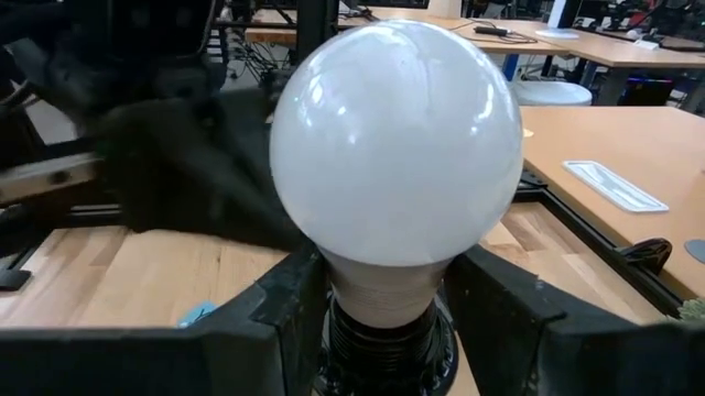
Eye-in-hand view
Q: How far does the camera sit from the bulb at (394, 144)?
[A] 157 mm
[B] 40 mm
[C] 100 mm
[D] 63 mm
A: [D]
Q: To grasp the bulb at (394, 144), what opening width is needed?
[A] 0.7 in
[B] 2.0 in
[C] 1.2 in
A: [B]
